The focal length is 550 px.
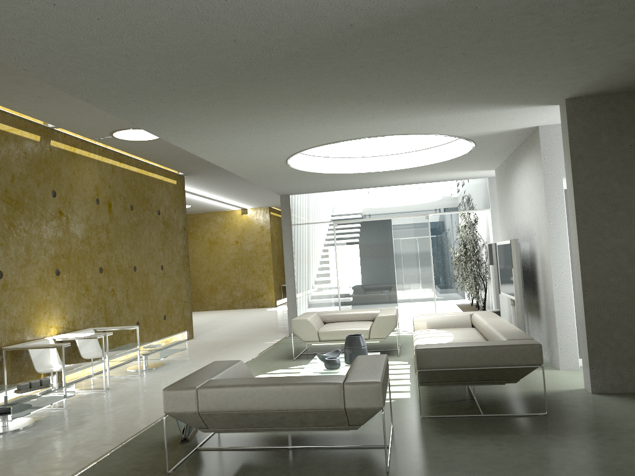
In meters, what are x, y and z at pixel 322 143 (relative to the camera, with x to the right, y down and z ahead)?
(0.05, -1.08, 6.27)

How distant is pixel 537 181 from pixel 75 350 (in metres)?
6.16

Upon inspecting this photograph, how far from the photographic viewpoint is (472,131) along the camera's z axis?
6.19 metres

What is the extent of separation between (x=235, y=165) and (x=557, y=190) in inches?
155

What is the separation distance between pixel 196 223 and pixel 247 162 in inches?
465

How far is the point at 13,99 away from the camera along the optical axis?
5.86m

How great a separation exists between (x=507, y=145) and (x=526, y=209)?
87cm

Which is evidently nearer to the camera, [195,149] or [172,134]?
[172,134]

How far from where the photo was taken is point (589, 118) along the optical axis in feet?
16.6

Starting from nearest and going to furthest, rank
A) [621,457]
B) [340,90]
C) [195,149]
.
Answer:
[621,457] → [340,90] → [195,149]

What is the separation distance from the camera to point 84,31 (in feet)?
9.95

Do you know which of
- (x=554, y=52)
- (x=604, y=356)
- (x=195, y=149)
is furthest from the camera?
(x=195, y=149)

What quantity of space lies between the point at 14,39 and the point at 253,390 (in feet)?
8.24

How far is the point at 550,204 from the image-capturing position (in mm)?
6070

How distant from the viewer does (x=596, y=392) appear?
496 centimetres

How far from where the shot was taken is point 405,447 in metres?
3.90

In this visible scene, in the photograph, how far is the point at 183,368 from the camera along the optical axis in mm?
7693

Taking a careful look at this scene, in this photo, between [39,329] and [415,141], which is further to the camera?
[415,141]

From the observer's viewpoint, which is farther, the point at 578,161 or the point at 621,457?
the point at 578,161

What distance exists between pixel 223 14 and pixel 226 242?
15592mm

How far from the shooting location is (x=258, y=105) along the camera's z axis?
15.2 ft

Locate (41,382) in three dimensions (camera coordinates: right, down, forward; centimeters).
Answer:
(-270, 141, 539)

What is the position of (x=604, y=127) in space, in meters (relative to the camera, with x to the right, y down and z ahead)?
(2.63, -1.01, 5.02)
